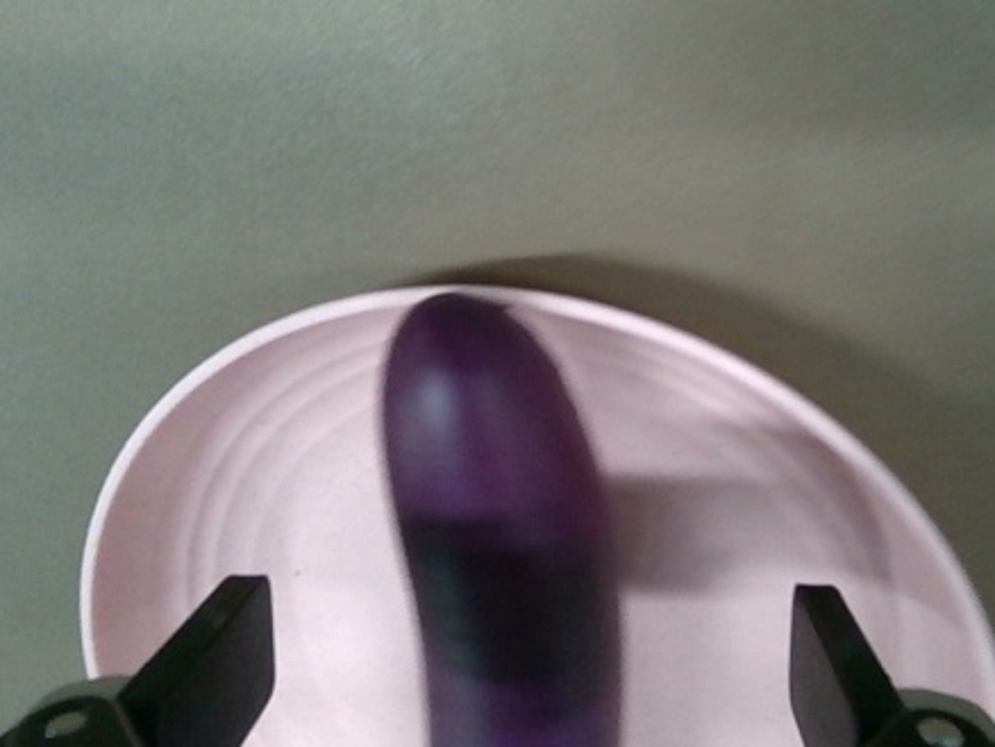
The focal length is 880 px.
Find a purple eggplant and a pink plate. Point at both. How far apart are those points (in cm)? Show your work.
Purple eggplant: at (491, 566), depth ≈ 13.6 cm
Pink plate: at (764, 475), depth ≈ 16.7 cm
Offset in the image plane ≈ 4.9 cm
Depth offset = 16.7 - 13.6 = 3.1 cm
Distance = √(offset in the image plane² + depth offset²) = √(4.9² + 3.1²) = 5.8 cm
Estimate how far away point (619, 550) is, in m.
0.181
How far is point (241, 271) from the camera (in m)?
0.185
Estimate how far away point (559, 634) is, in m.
0.141
